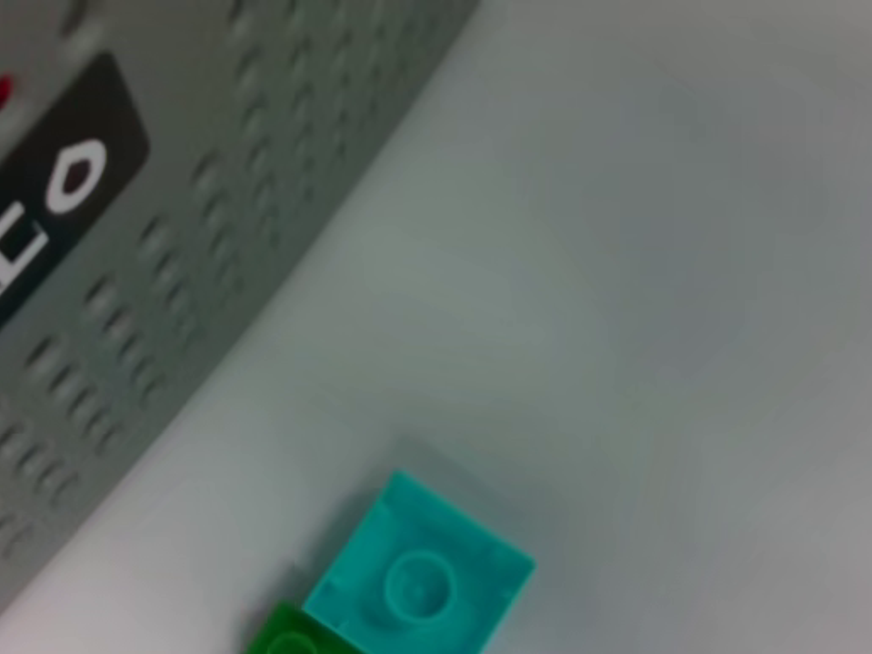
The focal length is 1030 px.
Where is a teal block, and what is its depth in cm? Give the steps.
Position in the image: (420, 588)
Endpoints: (349, 541), (490, 635)
Span in pixels = √((490 − 349)² + (635 − 541)²) = 169 px
Physical span ≈ 3.1 cm
Depth = focal length × physical span / span in pixels = 1030 × 3.1 / 169 = 18.9 cm
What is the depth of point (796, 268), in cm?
21.6
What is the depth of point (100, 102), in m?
0.098
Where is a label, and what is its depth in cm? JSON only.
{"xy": [48, 193], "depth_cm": 10.0}
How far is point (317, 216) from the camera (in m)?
0.188
